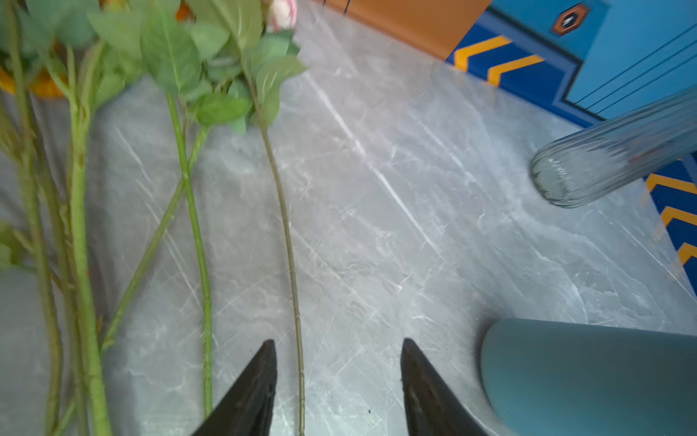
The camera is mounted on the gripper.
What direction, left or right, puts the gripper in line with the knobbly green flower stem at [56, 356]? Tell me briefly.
It's left for the knobbly green flower stem at [56, 356].

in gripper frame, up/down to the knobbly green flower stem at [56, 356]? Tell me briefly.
It's 49mm down.

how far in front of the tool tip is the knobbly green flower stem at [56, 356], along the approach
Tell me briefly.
35mm in the pointing direction.

